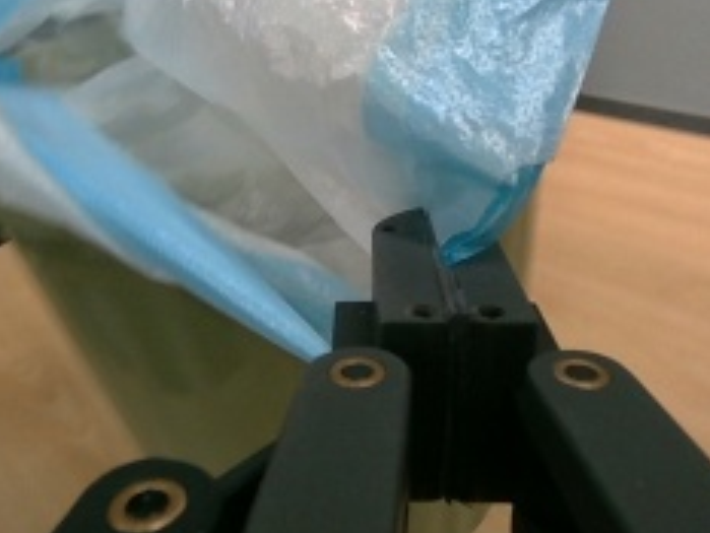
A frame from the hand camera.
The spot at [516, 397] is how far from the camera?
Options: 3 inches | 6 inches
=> 3 inches
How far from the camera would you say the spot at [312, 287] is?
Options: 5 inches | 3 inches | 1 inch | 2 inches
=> 5 inches
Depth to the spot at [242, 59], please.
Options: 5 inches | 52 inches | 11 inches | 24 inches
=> 5 inches
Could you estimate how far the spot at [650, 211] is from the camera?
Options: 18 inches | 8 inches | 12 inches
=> 18 inches
